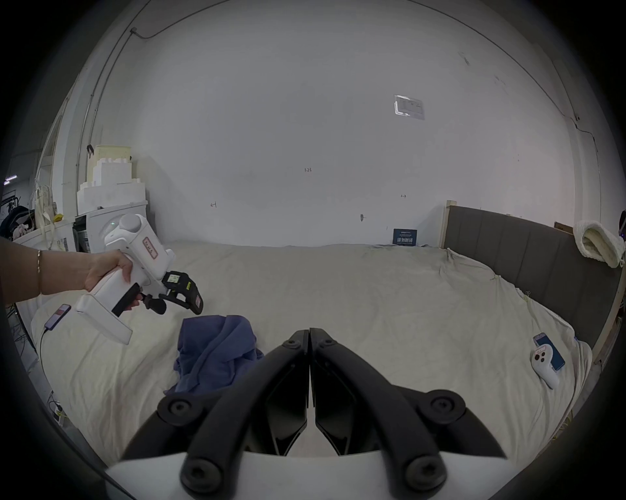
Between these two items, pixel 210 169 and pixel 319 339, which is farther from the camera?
pixel 210 169

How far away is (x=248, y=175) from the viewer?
1.063m

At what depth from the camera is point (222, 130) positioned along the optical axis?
0.975 metres

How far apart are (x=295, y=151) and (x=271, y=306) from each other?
0.917m

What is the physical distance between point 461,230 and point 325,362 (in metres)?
1.152

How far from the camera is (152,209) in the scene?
3.714 ft

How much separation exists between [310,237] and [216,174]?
0.762 meters

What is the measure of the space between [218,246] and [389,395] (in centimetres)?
120.0

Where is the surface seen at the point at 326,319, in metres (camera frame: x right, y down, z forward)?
(0.033, 0.173, 0.445)

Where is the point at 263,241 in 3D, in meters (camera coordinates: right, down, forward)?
(-0.321, -0.059, 1.178)

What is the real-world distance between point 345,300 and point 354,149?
906mm

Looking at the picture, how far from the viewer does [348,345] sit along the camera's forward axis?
0.358 meters

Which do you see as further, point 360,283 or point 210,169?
point 210,169

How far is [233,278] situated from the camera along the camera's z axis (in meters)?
0.646

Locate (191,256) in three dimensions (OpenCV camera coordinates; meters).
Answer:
(-0.645, 0.033, 0.848)

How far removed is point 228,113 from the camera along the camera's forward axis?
93.8 centimetres

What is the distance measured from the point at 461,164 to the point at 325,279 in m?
1.295

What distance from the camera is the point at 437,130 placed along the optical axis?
908 mm

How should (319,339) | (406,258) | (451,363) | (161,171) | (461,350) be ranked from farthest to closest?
1. (161,171)
2. (406,258)
3. (461,350)
4. (451,363)
5. (319,339)

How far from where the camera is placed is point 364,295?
1.808ft

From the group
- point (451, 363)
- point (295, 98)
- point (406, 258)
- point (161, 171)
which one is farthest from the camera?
point (161, 171)

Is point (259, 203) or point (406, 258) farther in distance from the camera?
point (259, 203)

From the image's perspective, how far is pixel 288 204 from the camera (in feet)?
3.634
